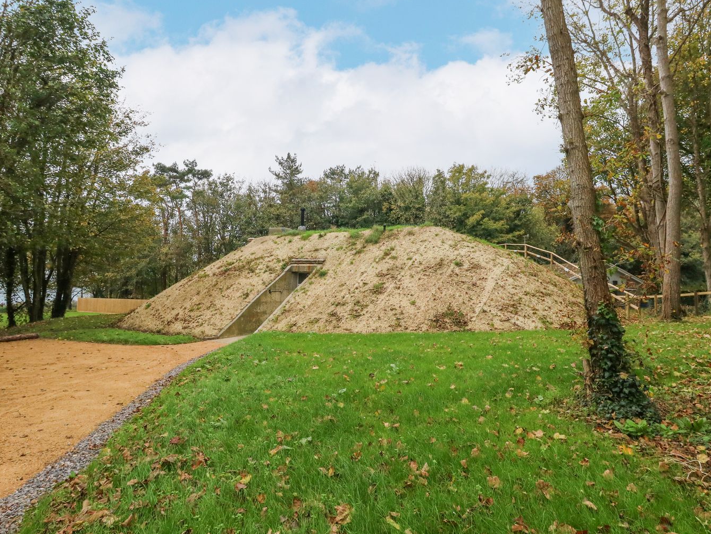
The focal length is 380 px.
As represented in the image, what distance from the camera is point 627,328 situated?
447 inches

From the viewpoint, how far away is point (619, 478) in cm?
318

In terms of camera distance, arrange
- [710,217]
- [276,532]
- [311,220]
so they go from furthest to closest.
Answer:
[311,220], [710,217], [276,532]

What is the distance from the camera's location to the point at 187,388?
7.02 meters

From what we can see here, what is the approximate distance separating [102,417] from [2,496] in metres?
2.30

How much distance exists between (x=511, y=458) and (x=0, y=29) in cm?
2010

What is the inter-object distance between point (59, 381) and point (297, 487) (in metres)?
7.81

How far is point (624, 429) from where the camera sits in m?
4.08

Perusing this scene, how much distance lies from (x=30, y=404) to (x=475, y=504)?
25.1 ft

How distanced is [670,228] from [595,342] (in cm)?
989

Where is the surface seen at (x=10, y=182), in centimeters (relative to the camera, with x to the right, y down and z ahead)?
(-1172, -288, 1294)

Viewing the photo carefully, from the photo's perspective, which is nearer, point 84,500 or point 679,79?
point 84,500

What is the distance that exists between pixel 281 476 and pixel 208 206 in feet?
123

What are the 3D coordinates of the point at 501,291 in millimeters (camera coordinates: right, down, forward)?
(5848, 972, 15379)

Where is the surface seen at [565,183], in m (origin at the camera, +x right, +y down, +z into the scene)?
(10.09, -4.00, 18.29)

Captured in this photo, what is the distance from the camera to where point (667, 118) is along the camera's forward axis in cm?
1137

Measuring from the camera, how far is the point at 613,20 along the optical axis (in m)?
14.0

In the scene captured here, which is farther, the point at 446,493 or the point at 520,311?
the point at 520,311

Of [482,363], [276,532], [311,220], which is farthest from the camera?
[311,220]

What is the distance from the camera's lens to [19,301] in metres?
24.0

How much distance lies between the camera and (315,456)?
3918mm

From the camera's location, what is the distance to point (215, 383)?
23.1 feet

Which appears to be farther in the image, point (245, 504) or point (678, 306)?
point (678, 306)
